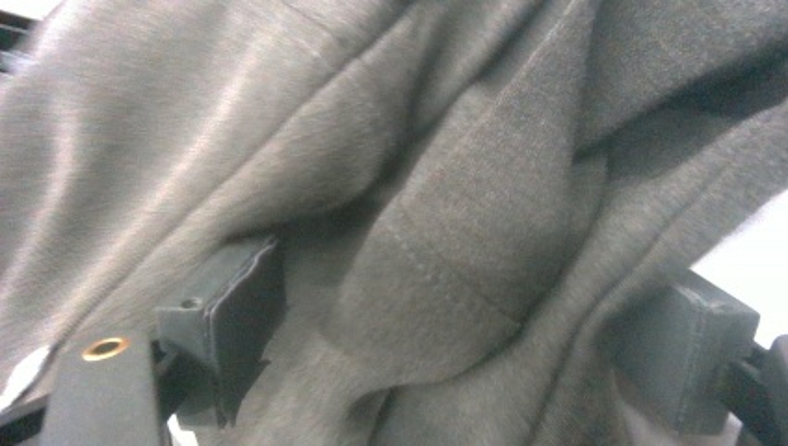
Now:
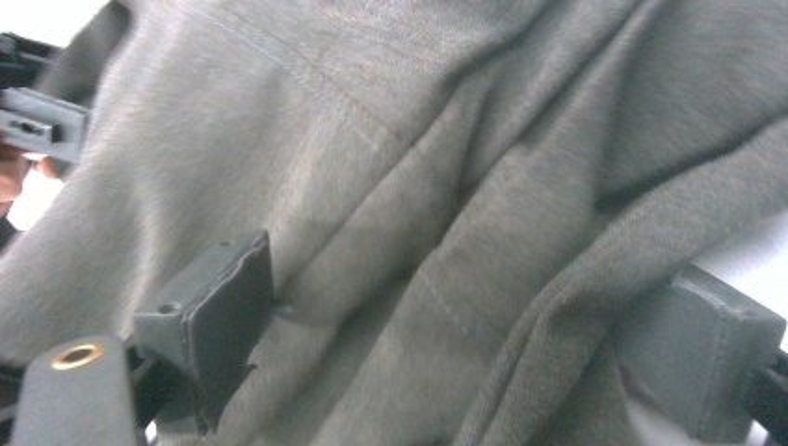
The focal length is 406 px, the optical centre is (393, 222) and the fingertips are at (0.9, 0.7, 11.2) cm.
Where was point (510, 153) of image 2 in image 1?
[470, 92]
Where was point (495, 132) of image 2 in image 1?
[452, 66]
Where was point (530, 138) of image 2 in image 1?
[492, 78]
